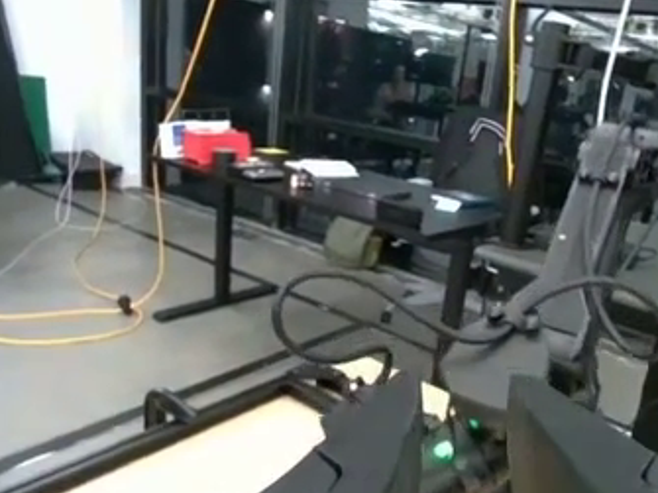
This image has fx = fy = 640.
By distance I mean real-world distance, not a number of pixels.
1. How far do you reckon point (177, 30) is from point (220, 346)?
about 301.8 centimeters
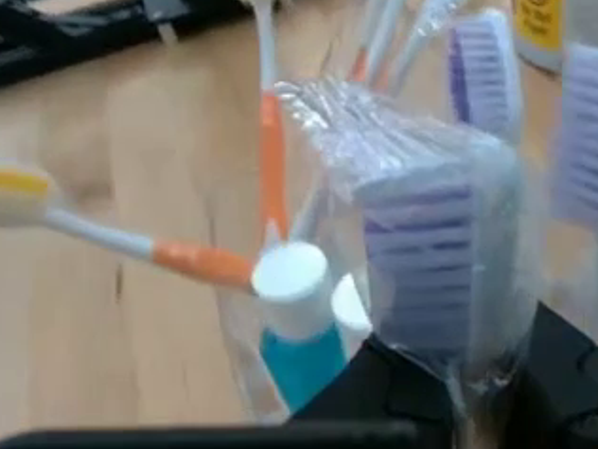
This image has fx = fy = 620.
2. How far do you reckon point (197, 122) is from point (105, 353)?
about 18.5 centimeters
